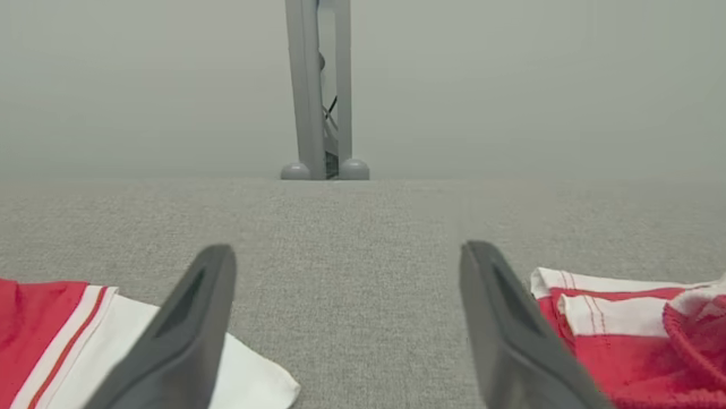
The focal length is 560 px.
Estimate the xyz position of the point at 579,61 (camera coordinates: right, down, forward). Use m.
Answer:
(0.250, -0.167, 0.656)

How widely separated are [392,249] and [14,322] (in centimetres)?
19.8

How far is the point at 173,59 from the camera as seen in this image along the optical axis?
646 mm

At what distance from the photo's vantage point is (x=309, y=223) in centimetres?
36.5

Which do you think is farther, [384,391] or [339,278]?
[339,278]

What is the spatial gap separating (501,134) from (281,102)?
0.278m

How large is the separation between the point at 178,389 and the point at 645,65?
70.6 centimetres

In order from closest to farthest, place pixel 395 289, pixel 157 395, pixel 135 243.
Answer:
pixel 157 395 < pixel 395 289 < pixel 135 243

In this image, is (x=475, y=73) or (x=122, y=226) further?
(x=475, y=73)

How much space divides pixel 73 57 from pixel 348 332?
21.65 inches

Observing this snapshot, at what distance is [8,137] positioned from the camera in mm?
687

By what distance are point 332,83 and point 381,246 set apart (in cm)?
38.8

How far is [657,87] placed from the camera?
673 millimetres

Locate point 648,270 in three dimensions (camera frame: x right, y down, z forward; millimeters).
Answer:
(159, 36, 325)

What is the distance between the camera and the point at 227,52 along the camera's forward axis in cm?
64.5

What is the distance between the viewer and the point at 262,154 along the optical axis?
28.31 inches

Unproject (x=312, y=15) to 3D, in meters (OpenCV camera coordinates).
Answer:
(-0.061, -0.218, 0.632)

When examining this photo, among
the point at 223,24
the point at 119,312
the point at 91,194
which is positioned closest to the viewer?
the point at 119,312

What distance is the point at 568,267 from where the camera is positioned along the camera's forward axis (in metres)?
0.323

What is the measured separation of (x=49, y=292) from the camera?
0.892 feet

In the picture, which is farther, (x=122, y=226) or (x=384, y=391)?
(x=122, y=226)

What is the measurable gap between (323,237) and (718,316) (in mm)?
205

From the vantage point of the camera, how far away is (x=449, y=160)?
2.405 ft
